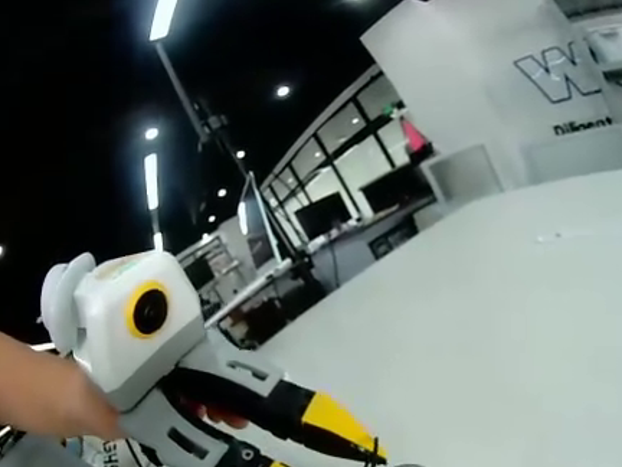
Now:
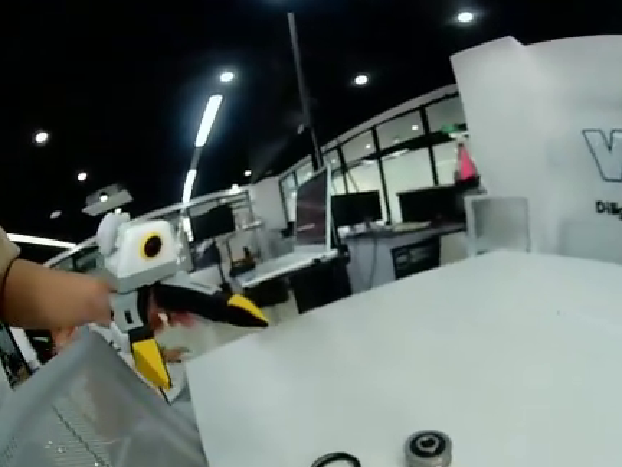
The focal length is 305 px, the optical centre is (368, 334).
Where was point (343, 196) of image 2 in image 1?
[306, 209]
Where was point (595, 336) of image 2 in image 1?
[606, 245]
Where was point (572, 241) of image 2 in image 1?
[542, 166]
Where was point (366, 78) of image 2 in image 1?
[287, 88]
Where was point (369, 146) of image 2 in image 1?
[318, 154]
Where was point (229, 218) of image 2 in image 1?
[207, 269]
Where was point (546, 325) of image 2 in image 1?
[542, 252]
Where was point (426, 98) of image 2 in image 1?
[354, 87]
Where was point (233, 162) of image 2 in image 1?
[194, 212]
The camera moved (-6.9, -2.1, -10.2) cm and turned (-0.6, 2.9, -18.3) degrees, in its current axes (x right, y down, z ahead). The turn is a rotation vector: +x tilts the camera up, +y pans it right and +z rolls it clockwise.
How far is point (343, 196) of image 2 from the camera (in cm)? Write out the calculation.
In image 1: (306, 209)
Lens distortion: too large to triangulate
Depth ≈ 241.5 cm
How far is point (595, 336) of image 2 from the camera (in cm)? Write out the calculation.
In image 1: (606, 245)
Lens distortion: too large to triangulate
Depth ≈ 39.1 cm
